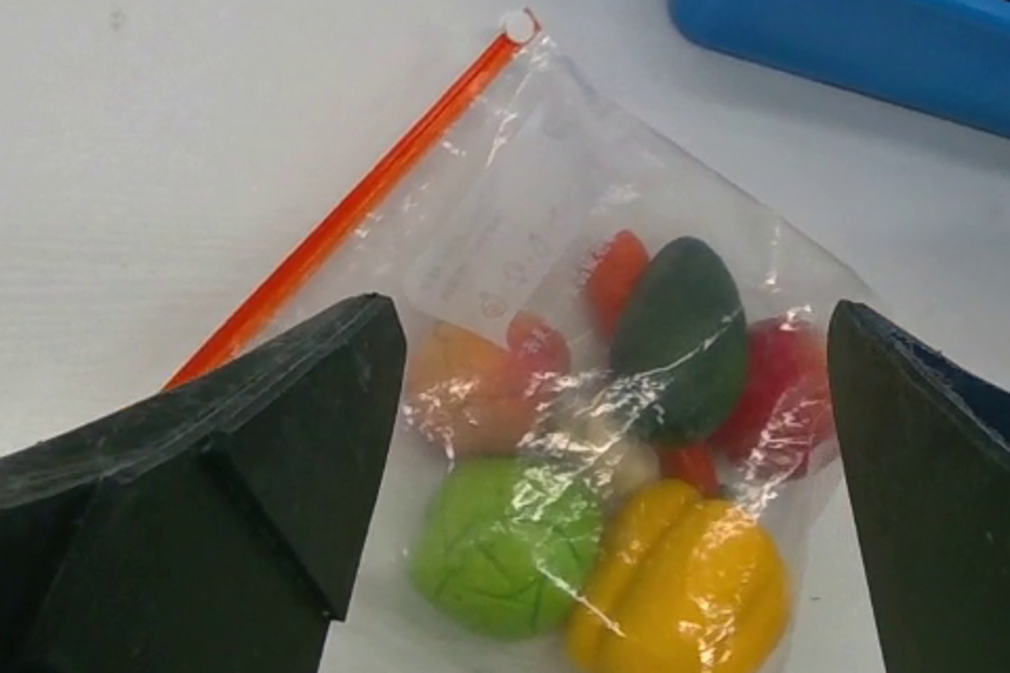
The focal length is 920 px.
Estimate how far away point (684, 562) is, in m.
0.333
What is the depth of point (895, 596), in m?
0.109
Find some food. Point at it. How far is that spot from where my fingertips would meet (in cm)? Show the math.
Where the fingertips would meet: pixel (610, 316), depth ≈ 14.9 cm
Food: pixel (680, 619), depth ≈ 32.4 cm
Ahead = object depth - fingertip depth = 32.4 - 14.9 = 17.5 cm
Right of the fingertips ≈ 1.9 cm
Down from the fingertips ≈ 12.8 cm
Straight-line distance = √(ahead² + right² + down²) = √(17.5² + 1.9² + 12.8²) = 21.8 cm
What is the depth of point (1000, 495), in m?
0.077
